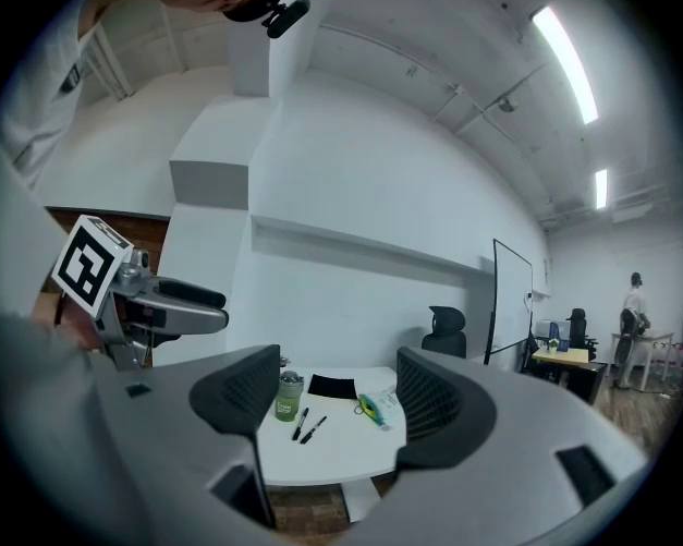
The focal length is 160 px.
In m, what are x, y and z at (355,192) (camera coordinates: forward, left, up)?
(0.857, -0.080, 0.449)

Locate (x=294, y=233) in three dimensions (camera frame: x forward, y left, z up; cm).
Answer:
(89.6, 26.6, 22.2)

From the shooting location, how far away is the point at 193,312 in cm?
12.7

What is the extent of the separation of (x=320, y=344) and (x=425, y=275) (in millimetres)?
878

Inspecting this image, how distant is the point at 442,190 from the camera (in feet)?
3.62

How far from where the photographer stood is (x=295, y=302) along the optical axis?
873mm

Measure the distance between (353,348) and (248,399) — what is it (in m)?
0.97

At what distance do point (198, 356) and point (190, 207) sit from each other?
0.69m

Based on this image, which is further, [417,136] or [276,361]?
[417,136]

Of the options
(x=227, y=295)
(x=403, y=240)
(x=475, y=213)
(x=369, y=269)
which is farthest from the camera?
(x=475, y=213)

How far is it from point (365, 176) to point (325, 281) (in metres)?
0.67

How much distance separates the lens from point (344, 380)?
2.277 ft

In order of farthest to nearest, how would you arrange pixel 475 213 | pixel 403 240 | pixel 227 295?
pixel 475 213 > pixel 403 240 > pixel 227 295

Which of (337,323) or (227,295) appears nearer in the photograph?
(227,295)

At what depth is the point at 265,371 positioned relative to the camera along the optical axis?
79mm

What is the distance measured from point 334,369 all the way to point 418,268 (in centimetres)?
87.5

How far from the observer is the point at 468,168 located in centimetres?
131.9

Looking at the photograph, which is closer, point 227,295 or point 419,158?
point 227,295

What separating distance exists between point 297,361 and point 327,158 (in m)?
1.17

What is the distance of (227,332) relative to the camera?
0.59m

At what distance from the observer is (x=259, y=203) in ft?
2.29

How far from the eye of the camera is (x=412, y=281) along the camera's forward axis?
43.69 inches

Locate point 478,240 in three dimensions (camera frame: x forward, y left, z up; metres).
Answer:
(1.195, -1.213, 0.280)
